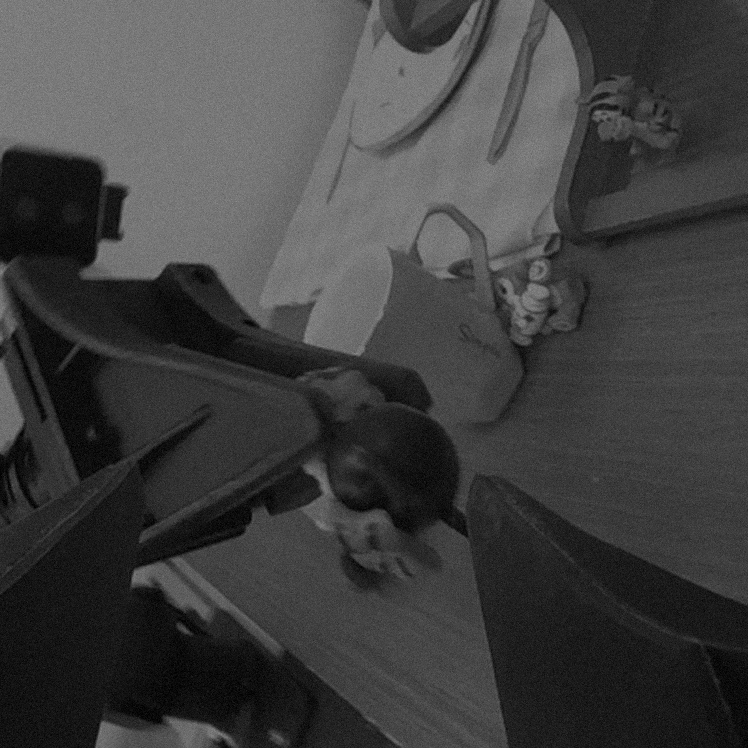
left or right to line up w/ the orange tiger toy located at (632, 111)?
right
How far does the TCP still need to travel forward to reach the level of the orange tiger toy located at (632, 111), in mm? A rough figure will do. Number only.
251
